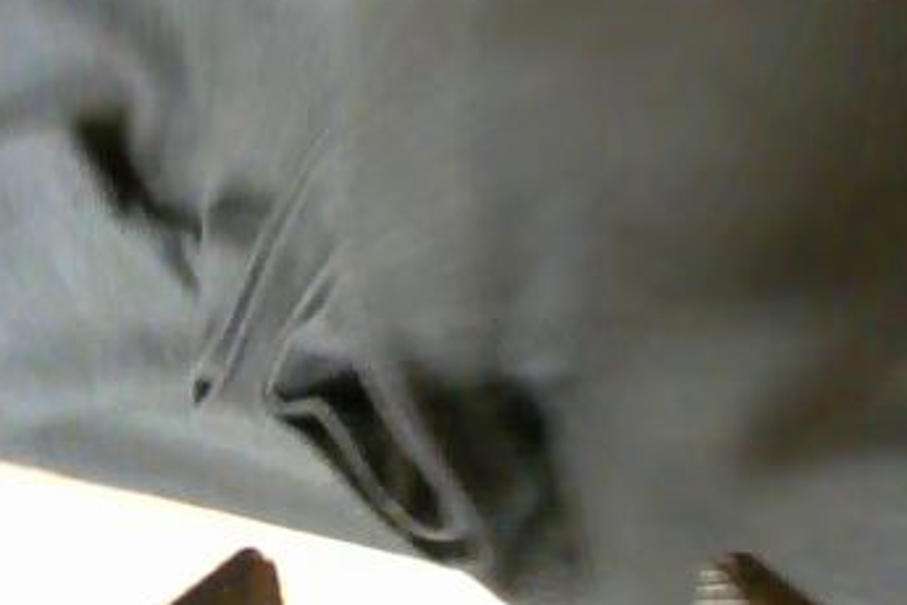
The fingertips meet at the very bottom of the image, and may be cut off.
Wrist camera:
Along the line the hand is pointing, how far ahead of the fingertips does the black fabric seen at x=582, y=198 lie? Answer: Something like 8.4 centimeters.
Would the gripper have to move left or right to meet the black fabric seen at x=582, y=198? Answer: It's right for the black fabric seen at x=582, y=198.
